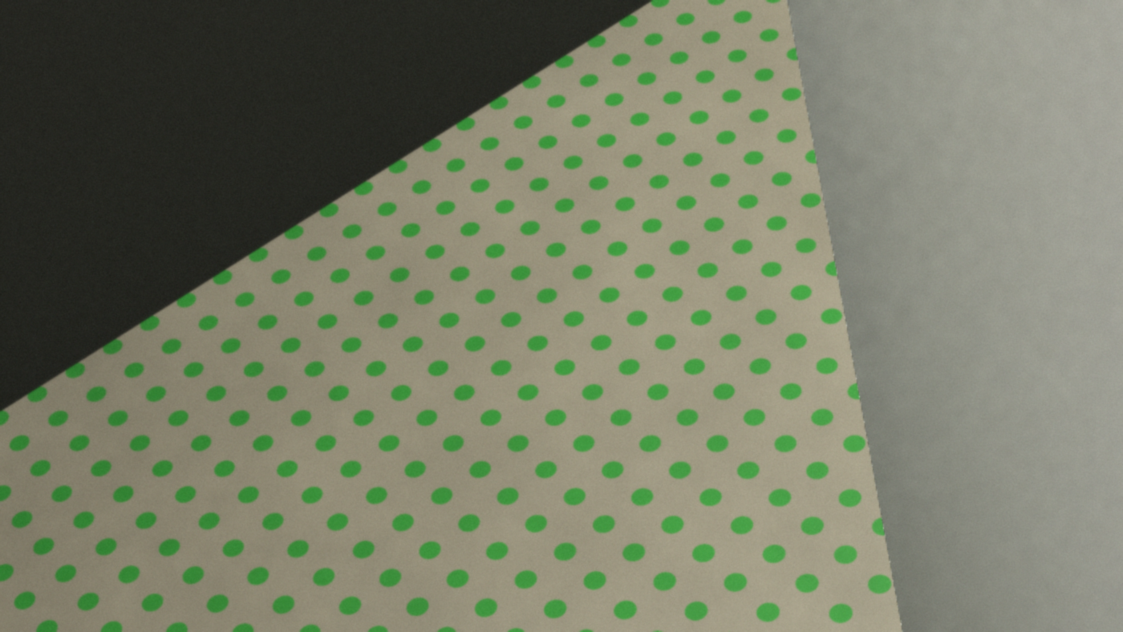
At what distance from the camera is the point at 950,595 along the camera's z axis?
0.337m

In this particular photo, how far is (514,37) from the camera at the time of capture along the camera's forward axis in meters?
1.112

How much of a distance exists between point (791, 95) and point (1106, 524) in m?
0.790

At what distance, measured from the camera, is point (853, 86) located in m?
0.280

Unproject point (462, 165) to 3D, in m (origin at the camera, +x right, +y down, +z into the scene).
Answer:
(-0.044, -0.067, 1.099)

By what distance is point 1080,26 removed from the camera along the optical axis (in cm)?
26.3

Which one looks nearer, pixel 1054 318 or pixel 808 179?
pixel 1054 318

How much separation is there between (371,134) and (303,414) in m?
0.144

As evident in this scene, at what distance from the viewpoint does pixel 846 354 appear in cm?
98.5

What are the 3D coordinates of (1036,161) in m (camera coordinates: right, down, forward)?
(0.053, -0.017, 0.276)

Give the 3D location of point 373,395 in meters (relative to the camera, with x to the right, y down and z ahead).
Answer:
(-0.077, 0.032, 1.014)

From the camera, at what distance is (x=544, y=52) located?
1128mm

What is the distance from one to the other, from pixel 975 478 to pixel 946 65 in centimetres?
6.8

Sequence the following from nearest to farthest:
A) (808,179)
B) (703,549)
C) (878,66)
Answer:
(878,66)
(703,549)
(808,179)

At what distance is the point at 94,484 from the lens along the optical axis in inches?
39.62

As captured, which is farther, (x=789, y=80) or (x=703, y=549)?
(x=789, y=80)

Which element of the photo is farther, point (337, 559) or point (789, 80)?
point (789, 80)

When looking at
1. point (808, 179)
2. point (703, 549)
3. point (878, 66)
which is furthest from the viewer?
point (808, 179)

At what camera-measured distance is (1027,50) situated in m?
0.265

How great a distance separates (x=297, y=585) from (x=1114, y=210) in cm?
70.1

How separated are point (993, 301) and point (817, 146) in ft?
0.093

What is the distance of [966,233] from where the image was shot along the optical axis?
28.5cm

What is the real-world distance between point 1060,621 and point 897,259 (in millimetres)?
64
